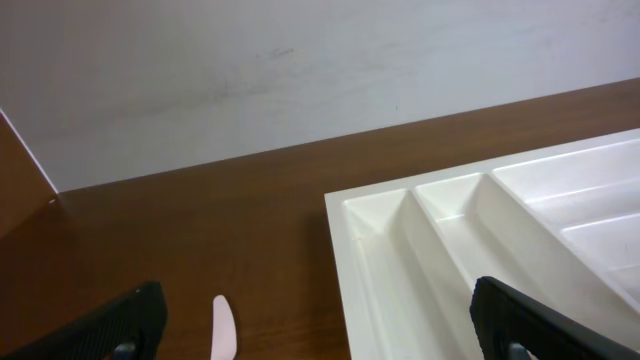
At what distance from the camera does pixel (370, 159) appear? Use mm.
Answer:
about 518 mm
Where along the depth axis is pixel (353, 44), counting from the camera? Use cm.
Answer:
about 54.0 cm
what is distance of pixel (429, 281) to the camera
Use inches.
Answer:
about 11.5 in
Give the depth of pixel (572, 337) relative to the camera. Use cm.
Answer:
about 6.0 cm
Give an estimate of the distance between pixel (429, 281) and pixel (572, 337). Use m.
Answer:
about 0.244 m
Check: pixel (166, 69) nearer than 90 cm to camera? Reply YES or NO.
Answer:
YES
